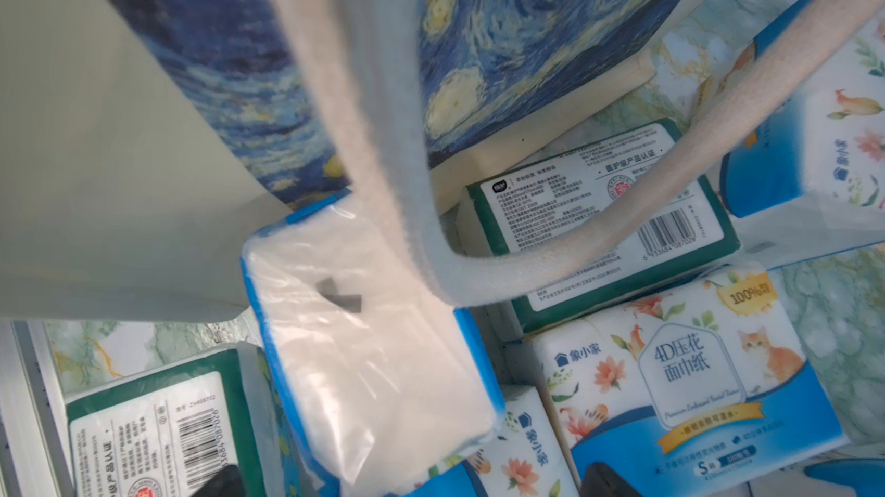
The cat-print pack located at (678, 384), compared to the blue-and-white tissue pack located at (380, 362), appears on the right side in the image.
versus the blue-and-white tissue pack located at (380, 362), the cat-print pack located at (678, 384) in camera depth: farther
